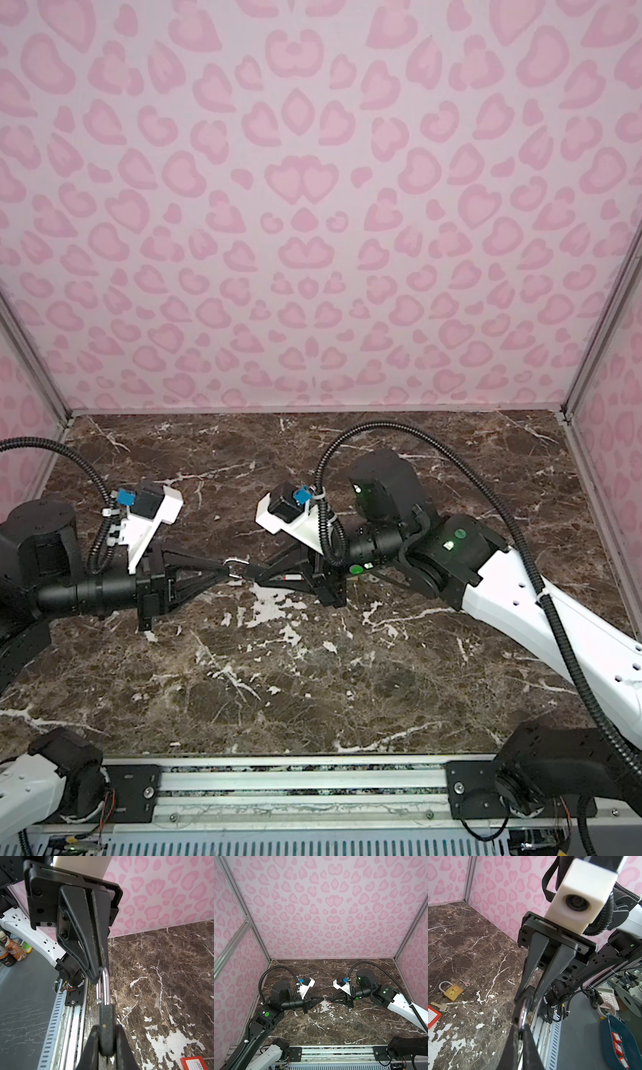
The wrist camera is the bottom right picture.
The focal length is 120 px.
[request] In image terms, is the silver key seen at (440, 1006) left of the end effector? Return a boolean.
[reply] true
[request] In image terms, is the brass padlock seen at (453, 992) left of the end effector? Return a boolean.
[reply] true
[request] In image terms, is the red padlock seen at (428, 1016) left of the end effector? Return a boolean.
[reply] true
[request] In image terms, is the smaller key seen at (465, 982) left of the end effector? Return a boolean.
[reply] true
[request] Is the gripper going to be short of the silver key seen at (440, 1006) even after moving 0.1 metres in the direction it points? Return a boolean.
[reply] true
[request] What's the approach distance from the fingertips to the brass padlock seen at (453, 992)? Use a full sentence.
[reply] In the pointing direction, the distance still to close between the jaws and the brass padlock seen at (453, 992) is 251 millimetres.
